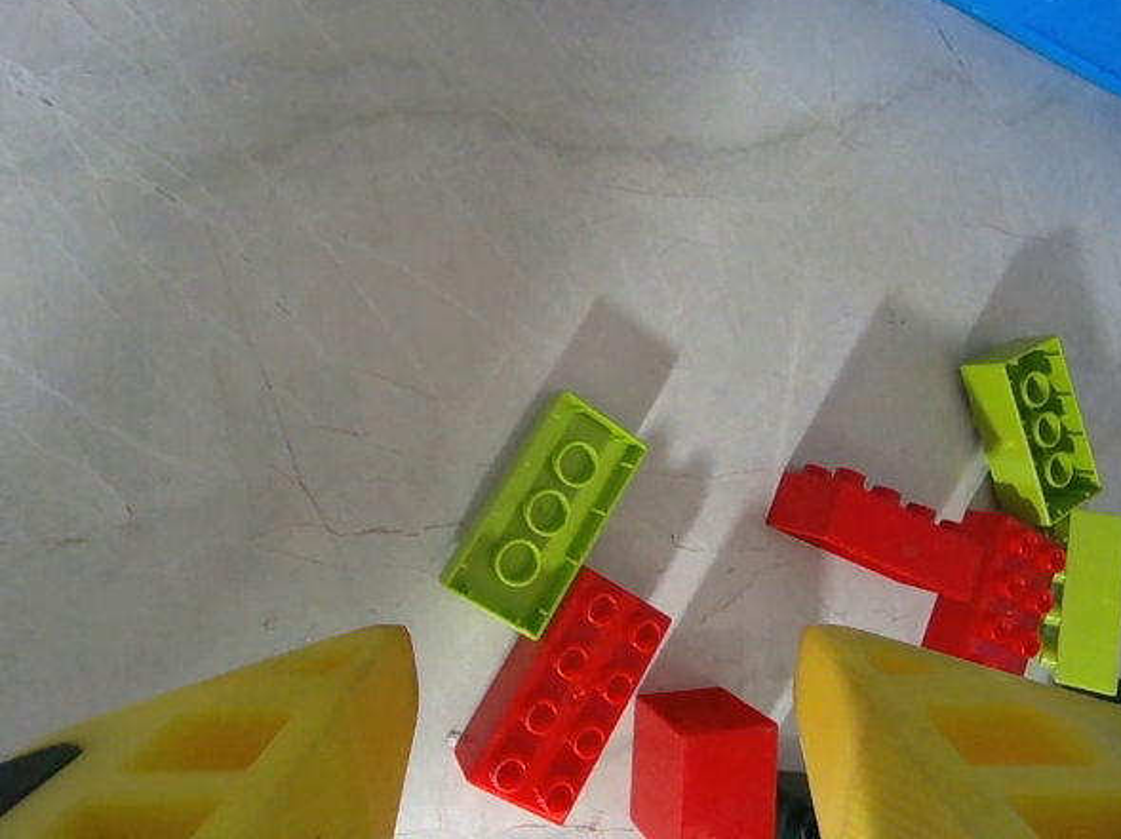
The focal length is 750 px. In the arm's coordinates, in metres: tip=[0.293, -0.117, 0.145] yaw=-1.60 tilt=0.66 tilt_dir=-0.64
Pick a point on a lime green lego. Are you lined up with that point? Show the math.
Lime green lego: pixel (518, 562)
Going straight down, the gripper lands at: (417, 543)
Error right in the picture ≈ 0.026 m
Error up in the picture ≈ -0.005 m
Picture right, in the arm's axes = (cos(yaw), sin(yaw)) = (cos(-1.60), sin(-1.60)) = (-0.029, -1.000)
Picture up, in the arm's axes = (-sin(yaw), cos(yaw)) = (1.000, -0.029)
Move = error right · picture right + error up · picture up = 0.026 · (-0.029, -1.000) + (-0.005) · (1.000, -0.029) = (-0.006, -0.026) m
New position = tip + move = (0.293, -0.117) + (-0.006, -0.026) = (0.287, -0.143) m
Length of the move = √((-0.006)² + (-0.026)²) = 0.027 m
Lined up (within 0.02 m)? 0.027 ≥ 0.02, so no
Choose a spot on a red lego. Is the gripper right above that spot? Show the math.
Red lego: pixel (535, 739)
Going straight down, the gripper lands at: (417, 543)
Error right in the picture ≈ 0.029 m
Error up in the picture ≈ -0.051 m
Picture right, in the arm's axes = (cos(yaw), sin(yaw)) = (cos(-1.60), sin(-1.60)) = (-0.029, -1.000)
Picture up, in the arm's axes = (-sin(yaw), cos(yaw)) = (1.000, -0.029)
Move = error right · picture right + error up · picture up = 0.029 · (-0.029, -1.000) + (-0.051) · (1.000, -0.029) = (-0.052, -0.028) m
New position = tip + move = (0.293, -0.117) + (-0.052, -0.028) = (0.241, -0.145) m
Length of the move = √((-0.052)² + (-0.028)²) = 0.059 m
Lined up (within 0.02 m)? 0.059 ≥ 0.02, so no
